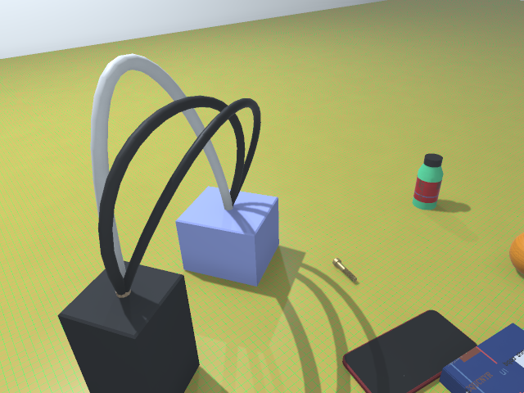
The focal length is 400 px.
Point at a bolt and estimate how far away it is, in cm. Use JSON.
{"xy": [344, 269], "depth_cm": 60.4}
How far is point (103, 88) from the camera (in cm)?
32.4
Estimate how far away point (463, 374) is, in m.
0.43
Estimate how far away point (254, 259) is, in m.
0.56
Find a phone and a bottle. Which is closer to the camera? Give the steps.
Phone: at (408, 354), depth ≈ 47.5 cm
Bottle: at (428, 182), depth ≈ 72.1 cm
Compare the depths: 47.5 < 72.1
Closer to the camera: phone
